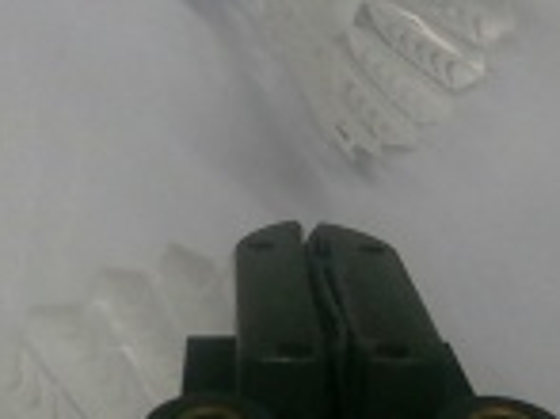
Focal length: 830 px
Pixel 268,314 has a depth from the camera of 3.5 inches.
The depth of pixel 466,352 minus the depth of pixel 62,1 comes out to -1.1 inches.
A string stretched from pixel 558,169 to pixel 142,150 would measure 3.8 inches.
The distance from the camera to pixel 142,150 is 7.5 inches.
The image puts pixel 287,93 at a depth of 7.8 inches.
